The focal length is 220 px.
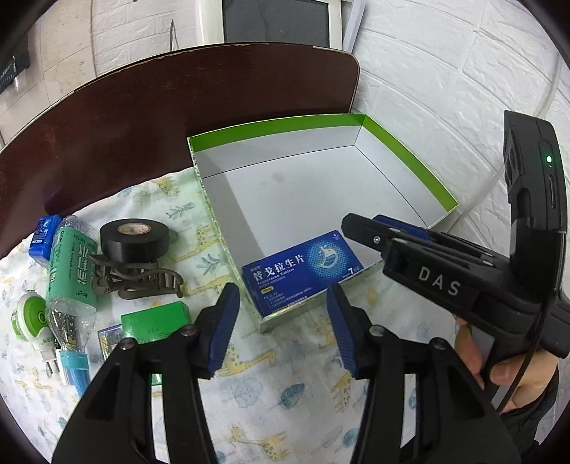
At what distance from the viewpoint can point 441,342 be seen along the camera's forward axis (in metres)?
0.06

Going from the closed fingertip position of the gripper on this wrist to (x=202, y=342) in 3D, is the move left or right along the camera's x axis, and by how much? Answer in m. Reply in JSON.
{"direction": "left", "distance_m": 0.031}

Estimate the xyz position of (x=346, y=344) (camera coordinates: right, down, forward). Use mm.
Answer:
(23, 43, 74)

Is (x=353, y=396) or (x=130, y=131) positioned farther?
(x=130, y=131)

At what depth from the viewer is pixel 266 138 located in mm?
262

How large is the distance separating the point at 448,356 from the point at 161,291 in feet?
0.70

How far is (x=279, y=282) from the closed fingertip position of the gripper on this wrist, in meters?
0.06

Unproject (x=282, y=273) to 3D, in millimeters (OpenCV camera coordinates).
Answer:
(-3, 35, 190)

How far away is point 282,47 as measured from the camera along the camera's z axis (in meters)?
0.18

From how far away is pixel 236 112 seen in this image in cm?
22.4

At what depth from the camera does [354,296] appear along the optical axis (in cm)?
20.4

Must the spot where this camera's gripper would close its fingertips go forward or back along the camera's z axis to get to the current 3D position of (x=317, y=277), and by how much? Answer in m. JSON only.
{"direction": "forward", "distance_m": 0.061}

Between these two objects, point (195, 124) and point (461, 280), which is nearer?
point (461, 280)

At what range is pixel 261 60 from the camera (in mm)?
182

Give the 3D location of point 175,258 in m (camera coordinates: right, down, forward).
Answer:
(-0.114, 0.025, 0.204)

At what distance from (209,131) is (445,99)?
28.9cm

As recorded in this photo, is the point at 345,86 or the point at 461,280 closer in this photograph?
the point at 461,280

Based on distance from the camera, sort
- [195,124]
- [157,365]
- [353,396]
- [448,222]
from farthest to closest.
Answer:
[448,222] → [195,124] → [353,396] → [157,365]

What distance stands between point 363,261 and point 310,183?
0.403 ft

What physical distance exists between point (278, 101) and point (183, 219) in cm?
18.3

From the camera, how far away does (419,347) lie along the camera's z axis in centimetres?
6.5

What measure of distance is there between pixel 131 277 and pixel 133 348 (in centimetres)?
11.3

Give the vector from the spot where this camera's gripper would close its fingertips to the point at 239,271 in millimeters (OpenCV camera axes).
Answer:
(-44, 1, 74)

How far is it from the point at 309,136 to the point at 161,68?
0.22 metres

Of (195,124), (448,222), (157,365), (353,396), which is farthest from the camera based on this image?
(448,222)

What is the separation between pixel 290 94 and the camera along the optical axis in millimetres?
235

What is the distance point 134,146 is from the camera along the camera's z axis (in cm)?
18.5
